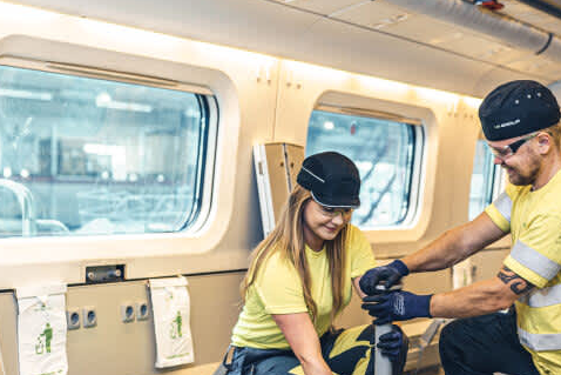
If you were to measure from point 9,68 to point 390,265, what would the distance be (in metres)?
2.06

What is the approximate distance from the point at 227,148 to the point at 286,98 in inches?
23.4

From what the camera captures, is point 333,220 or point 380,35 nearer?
point 333,220

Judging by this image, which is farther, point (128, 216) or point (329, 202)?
point (128, 216)

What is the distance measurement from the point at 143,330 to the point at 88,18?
5.31 ft

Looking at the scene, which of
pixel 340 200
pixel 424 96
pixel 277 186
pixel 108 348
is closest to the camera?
pixel 340 200

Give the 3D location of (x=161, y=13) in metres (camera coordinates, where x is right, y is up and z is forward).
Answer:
(-0.58, 0.84, 4.90)

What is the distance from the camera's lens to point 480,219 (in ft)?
14.3

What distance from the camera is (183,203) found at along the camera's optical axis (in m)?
6.01

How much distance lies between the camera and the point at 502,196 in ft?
14.2

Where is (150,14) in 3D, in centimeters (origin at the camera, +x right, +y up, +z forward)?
(-62, 83, 486)

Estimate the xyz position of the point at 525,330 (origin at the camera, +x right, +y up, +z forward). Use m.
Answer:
(0.97, -0.57, 3.92)

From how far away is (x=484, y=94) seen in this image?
27.9 ft

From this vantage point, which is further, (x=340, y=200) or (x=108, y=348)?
(x=108, y=348)

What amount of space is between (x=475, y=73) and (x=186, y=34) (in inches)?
135

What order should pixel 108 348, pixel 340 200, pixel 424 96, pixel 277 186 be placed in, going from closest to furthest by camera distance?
pixel 340 200 < pixel 108 348 < pixel 277 186 < pixel 424 96

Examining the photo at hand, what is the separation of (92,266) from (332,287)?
122 cm

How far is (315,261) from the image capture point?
452cm

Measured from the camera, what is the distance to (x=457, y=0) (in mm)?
6027

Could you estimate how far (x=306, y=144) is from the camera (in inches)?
281

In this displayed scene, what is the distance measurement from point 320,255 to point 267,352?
1.65 ft

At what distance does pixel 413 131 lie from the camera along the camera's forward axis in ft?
27.2

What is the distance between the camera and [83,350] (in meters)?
4.85
